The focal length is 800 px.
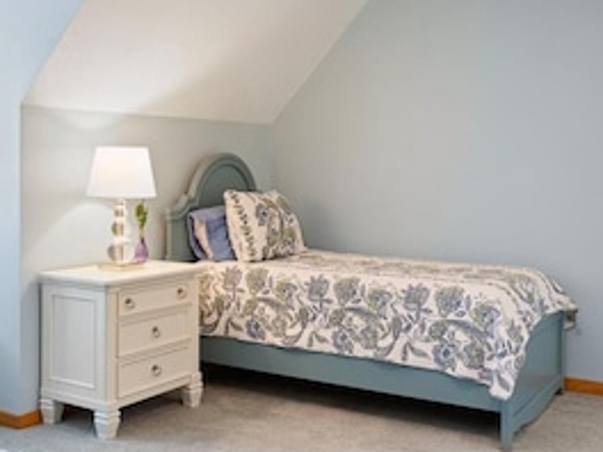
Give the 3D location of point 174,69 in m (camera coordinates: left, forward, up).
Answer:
(0.72, 4.44, 0.89)

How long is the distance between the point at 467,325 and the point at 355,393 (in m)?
1.07

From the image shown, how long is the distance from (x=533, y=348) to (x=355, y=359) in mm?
864

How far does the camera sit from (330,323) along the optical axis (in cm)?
414

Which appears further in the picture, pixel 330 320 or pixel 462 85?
pixel 462 85

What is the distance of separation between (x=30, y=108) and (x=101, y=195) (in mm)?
550

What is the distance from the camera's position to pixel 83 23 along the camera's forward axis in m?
3.67

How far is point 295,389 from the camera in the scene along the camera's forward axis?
4.70 m

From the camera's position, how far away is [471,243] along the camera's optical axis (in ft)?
16.4

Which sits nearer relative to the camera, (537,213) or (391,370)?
(391,370)

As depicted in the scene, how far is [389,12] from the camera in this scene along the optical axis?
5177mm

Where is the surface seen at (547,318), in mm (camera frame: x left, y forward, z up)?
(-1254, 4199, -462)

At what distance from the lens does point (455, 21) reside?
4.94 metres

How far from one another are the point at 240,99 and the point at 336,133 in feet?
2.34

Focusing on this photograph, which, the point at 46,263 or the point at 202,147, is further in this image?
the point at 202,147

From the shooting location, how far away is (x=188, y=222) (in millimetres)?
4840

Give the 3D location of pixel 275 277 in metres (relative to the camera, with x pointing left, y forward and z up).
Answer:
(0.15, 4.36, -0.27)

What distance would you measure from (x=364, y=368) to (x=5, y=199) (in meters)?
1.95

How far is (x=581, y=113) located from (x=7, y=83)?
3.13 m

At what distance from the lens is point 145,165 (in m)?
4.09

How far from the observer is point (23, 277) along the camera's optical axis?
12.8 feet
